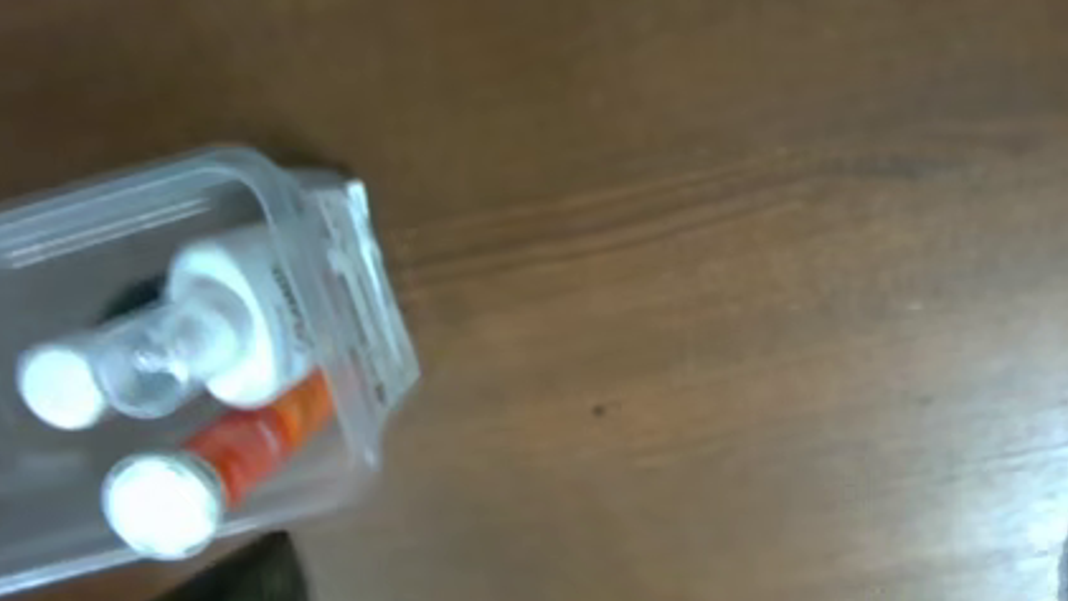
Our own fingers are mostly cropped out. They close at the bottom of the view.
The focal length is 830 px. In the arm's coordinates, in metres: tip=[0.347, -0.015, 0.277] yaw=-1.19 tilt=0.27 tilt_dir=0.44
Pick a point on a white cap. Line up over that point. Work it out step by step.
White cap: pixel (163, 490)
Going straight down, the gripper lands at: (669, 253)
Gap right in the image ≈ -0.157 m
Gap up in the image ≈ -0.058 m
Image right, in the arm's axes = (cos(yaw), sin(yaw)) = (cos(-1.19), sin(-1.19)) = (0.372, -0.928)
Image up, in the arm's axes = (-sin(yaw), cos(yaw)) = (0.928, 0.372)
Move = gap right × image right + gap up × image up = -0.157 × (0.372, -0.928) + (-0.058) × (0.928, 0.372) = (-0.112, 0.124) m
Goal = tip + move = (0.347, -0.015) + (-0.112, 0.124) = (0.235, 0.109) m
Distance to move = √((-0.112)² + 0.124²) = 0.167 m
Lined up before the move (within 0.02 m)? 0.167 ≥ 0.02, so no
